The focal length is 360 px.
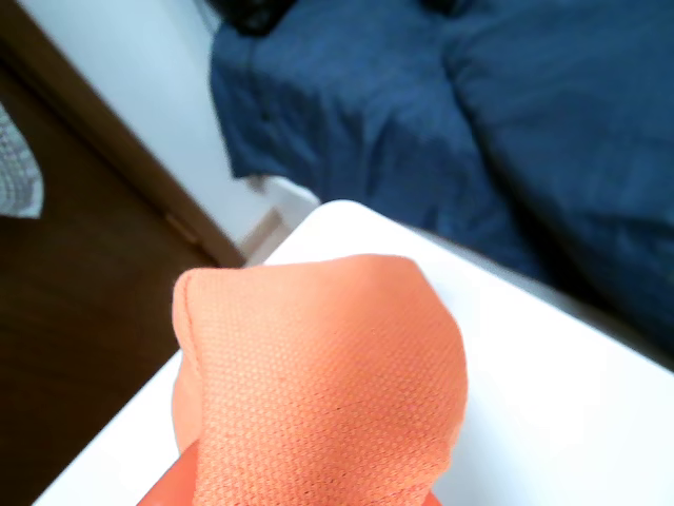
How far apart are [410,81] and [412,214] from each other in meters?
0.160

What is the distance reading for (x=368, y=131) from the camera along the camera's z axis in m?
0.464

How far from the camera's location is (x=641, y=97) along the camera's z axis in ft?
0.950

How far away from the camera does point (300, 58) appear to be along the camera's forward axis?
48.9 cm

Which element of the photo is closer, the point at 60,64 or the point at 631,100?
the point at 631,100

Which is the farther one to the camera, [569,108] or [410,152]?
[410,152]

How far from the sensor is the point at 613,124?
297 millimetres

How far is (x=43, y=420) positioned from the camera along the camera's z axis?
488 mm

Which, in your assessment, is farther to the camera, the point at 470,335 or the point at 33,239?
the point at 33,239

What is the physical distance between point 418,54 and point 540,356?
0.379 meters

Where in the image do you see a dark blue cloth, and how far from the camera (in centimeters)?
(474, 117), 38.4 centimeters

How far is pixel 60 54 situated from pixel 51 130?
94 mm

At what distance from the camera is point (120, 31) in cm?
48.6

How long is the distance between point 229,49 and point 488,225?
1.480 ft

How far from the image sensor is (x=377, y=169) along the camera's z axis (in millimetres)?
491

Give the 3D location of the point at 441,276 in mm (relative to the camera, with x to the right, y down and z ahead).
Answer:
(79, 14, 269)

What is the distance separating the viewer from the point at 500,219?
41.5cm

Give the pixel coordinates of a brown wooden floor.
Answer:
[74,317]

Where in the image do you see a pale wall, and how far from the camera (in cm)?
[138, 74], 53.1 cm

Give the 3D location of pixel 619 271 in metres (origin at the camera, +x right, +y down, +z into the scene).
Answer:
(0.221, 0.010, 0.283)
